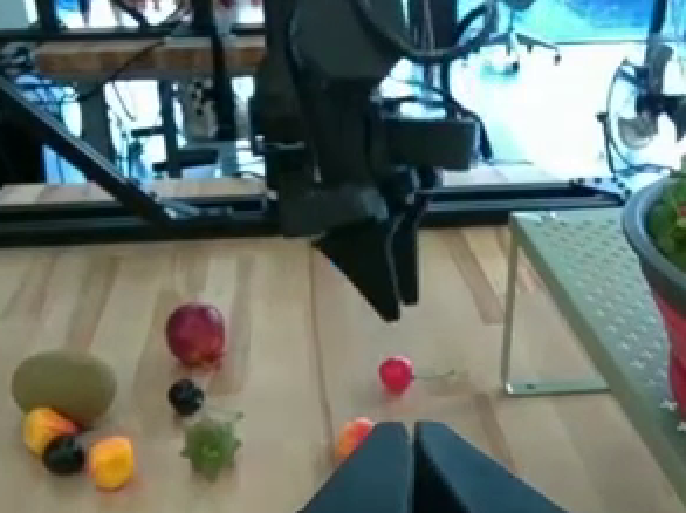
To keep a tool well away from the kiwi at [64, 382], on which side of the dark fruit at [183, 394] should it wait, right or left in the image?
right

If I'm looking into the lens and want the kiwi moved next to the dark fruit at [183, 394], do I move it to my right or left?
left

